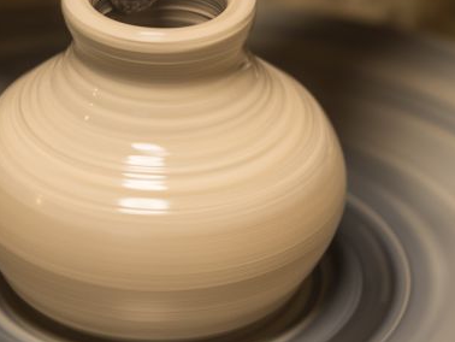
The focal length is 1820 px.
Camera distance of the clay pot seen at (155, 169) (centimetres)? 47.8 centimetres
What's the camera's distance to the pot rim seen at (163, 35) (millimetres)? 475 millimetres
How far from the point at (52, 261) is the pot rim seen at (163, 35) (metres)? 0.067 metres
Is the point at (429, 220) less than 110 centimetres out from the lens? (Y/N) Y
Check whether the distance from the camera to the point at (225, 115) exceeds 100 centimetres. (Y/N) N
